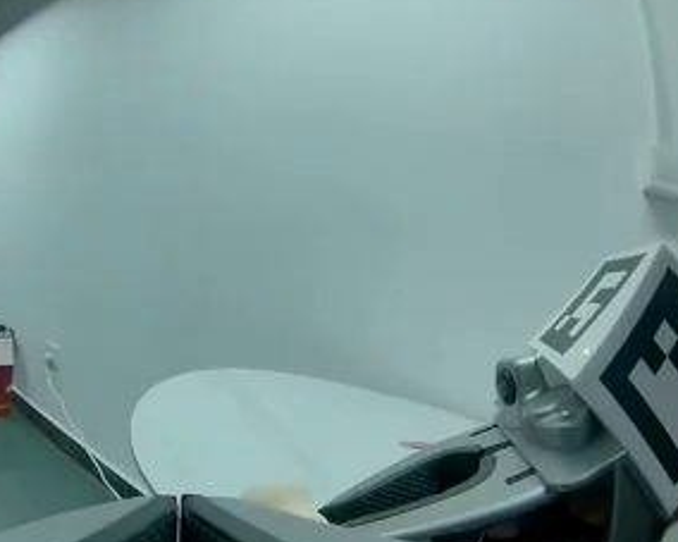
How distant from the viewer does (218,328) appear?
3.204 ft

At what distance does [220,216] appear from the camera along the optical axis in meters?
1.00

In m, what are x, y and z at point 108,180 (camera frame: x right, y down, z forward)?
(-0.804, -0.365, 1.132)

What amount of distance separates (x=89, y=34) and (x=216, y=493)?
73.56 inches

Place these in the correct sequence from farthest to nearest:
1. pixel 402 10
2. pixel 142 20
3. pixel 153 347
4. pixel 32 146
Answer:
pixel 32 146, pixel 142 20, pixel 153 347, pixel 402 10

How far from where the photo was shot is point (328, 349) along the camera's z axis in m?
0.90

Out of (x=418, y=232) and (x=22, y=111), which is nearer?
(x=418, y=232)

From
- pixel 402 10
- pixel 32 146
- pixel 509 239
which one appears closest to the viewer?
pixel 509 239

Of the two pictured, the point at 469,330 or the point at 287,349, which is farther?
the point at 287,349

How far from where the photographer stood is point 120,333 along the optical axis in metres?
1.07

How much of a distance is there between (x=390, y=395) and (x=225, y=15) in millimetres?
1216

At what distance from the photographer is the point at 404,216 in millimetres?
882

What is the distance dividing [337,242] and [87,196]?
996 millimetres

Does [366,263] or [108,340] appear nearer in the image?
[366,263]

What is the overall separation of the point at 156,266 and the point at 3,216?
1212mm

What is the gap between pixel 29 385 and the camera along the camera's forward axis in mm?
1206

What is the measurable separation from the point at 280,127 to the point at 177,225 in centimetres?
41.9

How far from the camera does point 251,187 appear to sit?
3.220 feet

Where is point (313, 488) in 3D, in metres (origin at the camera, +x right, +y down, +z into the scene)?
(-0.012, 0.238, 0.371)

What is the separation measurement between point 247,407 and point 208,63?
105.4 cm

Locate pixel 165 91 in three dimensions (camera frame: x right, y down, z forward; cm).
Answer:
(-53.2, -63.3, 108.9)

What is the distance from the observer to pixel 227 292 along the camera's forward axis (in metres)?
0.98

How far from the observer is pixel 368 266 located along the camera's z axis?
0.89 metres
